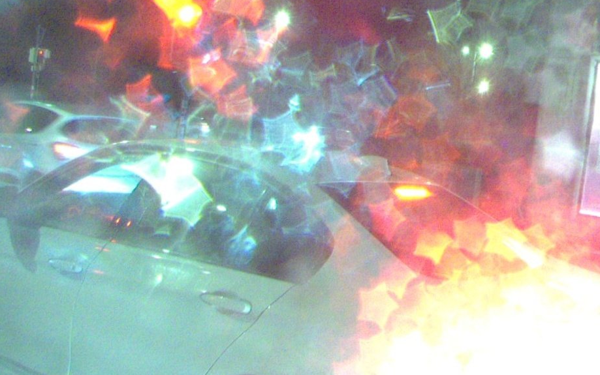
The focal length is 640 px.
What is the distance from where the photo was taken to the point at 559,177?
34.8ft

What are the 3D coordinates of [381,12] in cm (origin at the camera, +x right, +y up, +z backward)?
(376, 776, -2897)

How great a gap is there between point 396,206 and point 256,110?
213ft

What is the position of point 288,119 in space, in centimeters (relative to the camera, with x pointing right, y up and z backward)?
(-111, 715, -7080)

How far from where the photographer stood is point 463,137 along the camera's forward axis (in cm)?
1586

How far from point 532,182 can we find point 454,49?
2532cm

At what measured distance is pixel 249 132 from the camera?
6425 cm

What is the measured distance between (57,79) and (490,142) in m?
47.4

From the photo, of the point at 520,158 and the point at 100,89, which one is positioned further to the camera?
the point at 100,89

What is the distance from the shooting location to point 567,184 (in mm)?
10527

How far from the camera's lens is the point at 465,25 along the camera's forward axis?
118 feet

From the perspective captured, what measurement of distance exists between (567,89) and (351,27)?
18.5 metres

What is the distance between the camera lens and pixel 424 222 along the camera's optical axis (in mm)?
2785

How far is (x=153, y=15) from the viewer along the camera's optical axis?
6283cm

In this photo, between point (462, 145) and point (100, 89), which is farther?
point (100, 89)

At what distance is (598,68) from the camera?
10009 mm

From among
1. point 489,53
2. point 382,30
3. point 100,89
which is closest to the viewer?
point 382,30

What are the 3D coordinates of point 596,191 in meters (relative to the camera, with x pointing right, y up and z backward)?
(4.92, -0.08, -10.13)

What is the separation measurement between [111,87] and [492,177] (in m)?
46.4

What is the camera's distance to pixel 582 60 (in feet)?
33.9

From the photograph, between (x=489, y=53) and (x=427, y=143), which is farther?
(x=489, y=53)

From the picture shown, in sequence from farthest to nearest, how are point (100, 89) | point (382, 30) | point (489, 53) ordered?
1. point (100, 89)
2. point (489, 53)
3. point (382, 30)

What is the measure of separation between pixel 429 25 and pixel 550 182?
26.8 metres
